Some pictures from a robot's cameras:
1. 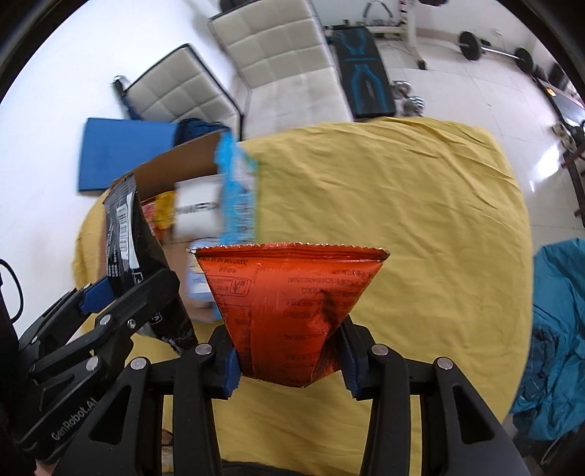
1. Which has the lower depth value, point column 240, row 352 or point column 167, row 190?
point column 240, row 352
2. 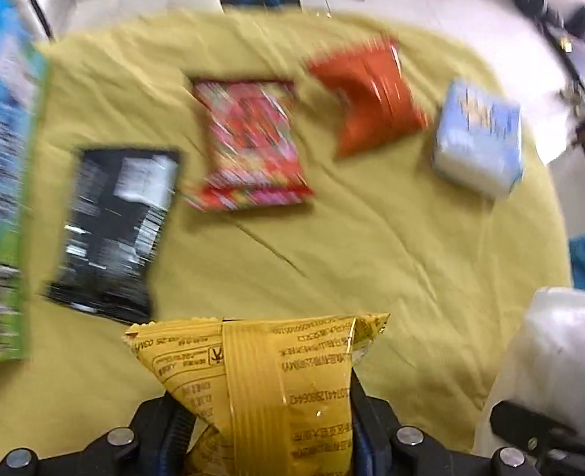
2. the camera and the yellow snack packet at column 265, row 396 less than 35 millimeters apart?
nope
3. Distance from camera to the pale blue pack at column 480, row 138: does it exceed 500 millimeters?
nope
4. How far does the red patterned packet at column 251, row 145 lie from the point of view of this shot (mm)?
232 millimeters
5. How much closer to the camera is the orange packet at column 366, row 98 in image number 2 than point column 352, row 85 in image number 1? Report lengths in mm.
761 millimeters
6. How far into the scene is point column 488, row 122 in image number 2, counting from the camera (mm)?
243 millimeters
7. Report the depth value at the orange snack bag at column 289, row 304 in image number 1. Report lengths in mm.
75 millimeters
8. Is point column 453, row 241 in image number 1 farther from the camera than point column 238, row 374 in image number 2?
yep
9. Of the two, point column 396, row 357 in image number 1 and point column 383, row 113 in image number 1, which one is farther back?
point column 383, row 113 in image number 1
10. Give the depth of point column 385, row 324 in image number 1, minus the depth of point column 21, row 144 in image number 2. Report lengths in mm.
58 millimeters
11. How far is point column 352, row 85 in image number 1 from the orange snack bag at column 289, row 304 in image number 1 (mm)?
1344 millimeters
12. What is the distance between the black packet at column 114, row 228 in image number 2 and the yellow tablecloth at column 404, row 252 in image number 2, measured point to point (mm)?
195 millimeters
